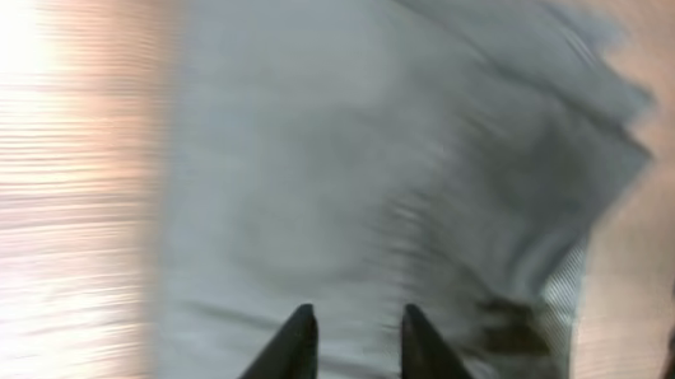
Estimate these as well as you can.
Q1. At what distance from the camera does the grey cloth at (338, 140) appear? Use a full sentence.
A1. In this image, the depth of the grey cloth at (338, 140) is roughly 24 cm.

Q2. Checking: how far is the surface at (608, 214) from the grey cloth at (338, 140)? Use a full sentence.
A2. A string stretched from the surface at (608, 214) to the grey cloth at (338, 140) would measure 23 cm.

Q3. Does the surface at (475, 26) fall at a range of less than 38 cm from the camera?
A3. Yes

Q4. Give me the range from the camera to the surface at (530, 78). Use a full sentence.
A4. Measured from the camera, the surface at (530, 78) is 25 cm away.

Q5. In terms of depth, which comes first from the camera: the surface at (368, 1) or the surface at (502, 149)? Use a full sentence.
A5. In the comparison between the surface at (368, 1) and the surface at (502, 149), the closer to the camera is the surface at (368, 1).

